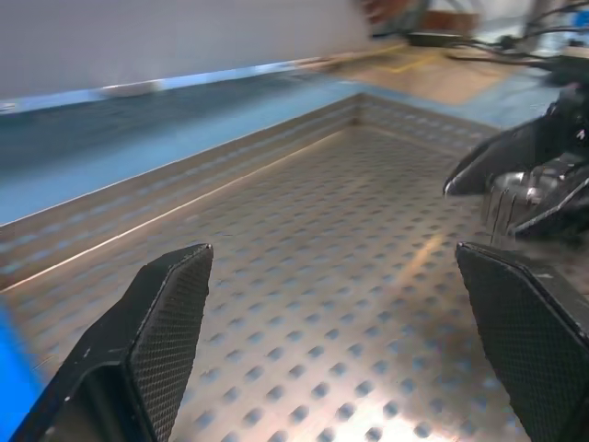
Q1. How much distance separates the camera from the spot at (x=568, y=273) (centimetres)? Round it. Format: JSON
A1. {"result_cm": 23}

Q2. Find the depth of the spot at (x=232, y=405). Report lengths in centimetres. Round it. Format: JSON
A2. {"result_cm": 16}

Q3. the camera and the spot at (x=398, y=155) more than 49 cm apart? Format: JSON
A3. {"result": false}

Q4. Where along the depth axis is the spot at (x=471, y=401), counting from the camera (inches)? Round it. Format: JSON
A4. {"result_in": 6}

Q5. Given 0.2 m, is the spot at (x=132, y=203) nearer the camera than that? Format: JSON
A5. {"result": false}

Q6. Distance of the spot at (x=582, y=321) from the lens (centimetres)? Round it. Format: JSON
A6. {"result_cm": 6}

